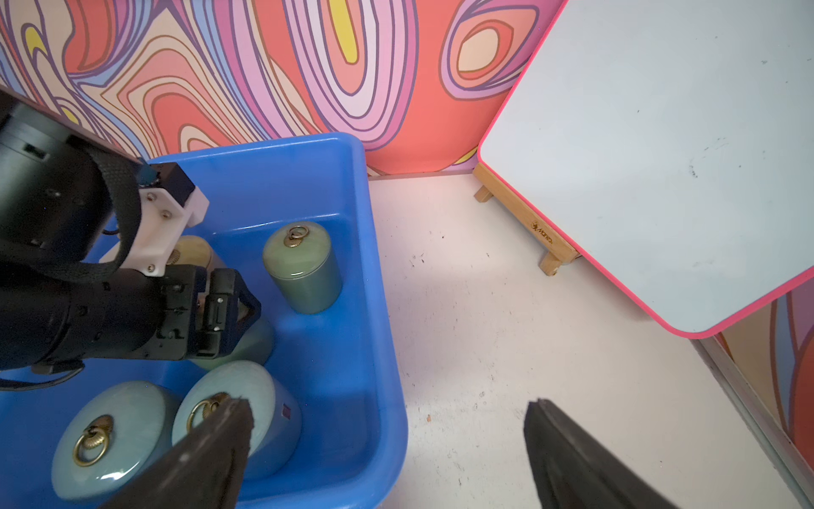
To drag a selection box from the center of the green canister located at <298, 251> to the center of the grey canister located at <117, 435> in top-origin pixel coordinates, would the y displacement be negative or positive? positive
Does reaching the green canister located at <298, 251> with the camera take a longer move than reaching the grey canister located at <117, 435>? yes
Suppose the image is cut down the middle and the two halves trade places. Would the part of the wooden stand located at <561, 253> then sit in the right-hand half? no
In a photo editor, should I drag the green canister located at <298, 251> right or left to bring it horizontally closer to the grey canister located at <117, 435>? left
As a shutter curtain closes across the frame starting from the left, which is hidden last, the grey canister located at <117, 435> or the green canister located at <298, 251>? the green canister
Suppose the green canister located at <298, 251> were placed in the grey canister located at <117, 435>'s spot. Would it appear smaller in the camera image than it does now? no
